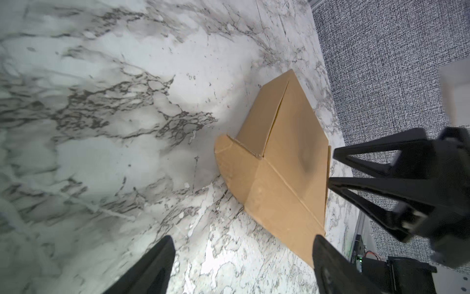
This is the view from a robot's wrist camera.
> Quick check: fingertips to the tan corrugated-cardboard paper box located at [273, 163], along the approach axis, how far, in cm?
Ignoring sideways offset, the tan corrugated-cardboard paper box located at [273, 163] is ahead of the fingertips along the approach axis by 6.5 centimeters.
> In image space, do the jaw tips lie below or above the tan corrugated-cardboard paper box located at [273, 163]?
In the image, the jaw tips are below the tan corrugated-cardboard paper box located at [273, 163].
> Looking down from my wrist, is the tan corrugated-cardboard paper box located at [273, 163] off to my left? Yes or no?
No
